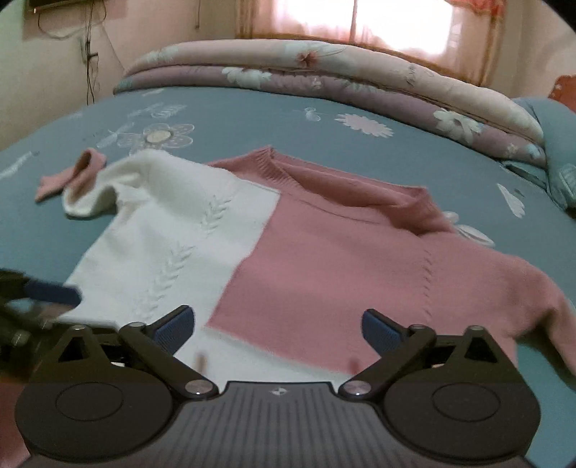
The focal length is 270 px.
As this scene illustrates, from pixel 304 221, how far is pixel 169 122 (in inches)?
17.63

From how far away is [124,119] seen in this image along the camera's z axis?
55.7 centimetres

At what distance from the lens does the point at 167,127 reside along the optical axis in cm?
50.1

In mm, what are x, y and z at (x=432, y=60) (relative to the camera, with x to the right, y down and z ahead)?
(1207, -1497, 1495)

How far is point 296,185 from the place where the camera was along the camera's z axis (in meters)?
0.32

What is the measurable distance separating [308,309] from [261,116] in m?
0.51

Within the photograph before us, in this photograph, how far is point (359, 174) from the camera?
389mm

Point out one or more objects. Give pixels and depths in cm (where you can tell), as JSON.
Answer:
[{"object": "rolled floral quilt", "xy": [324, 68], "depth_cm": 70.2}, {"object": "blue bed sheet", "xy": [251, 119], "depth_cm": 54.9}, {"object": "curtained window", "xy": [360, 25]}]

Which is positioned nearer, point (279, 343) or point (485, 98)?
point (279, 343)

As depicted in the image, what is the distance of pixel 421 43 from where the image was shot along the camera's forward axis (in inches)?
56.61

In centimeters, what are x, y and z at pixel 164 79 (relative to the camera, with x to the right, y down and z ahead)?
(-47.7, -68.6, 85.7)

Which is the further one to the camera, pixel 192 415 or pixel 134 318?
pixel 134 318

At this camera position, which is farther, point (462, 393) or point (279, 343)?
point (279, 343)

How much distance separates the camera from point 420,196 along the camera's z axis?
0.858 feet

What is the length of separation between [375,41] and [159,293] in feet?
7.68

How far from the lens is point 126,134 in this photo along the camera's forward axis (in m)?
0.48

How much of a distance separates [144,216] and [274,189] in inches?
6.12

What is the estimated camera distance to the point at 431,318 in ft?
0.64
